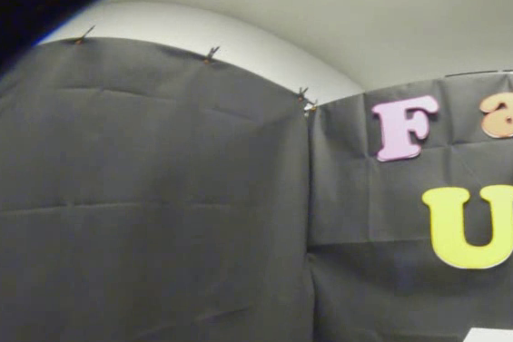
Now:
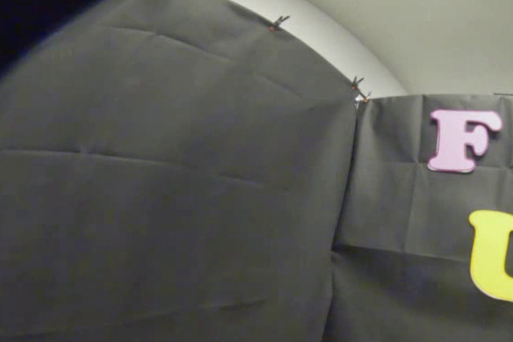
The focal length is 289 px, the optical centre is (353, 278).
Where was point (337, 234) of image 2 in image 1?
[308, 236]
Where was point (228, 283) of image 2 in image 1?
[215, 294]
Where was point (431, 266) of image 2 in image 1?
[398, 249]
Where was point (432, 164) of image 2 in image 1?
[381, 156]
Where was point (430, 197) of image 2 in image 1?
[385, 186]
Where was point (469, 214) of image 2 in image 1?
[422, 194]
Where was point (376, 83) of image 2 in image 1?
[325, 90]
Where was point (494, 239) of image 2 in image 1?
[449, 213]
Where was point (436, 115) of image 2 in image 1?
[377, 110]
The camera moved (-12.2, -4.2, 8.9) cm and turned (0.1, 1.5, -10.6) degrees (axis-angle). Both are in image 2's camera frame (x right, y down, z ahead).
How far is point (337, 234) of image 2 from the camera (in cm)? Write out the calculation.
Same point in image 1: (308, 236)
Lens distortion: too large to triangulate
Depth by eye ≈ 117.1 cm
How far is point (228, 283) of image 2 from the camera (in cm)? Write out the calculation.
Same point in image 1: (215, 294)
Lens distortion: too large to triangulate
Depth by eye ≈ 77.3 cm
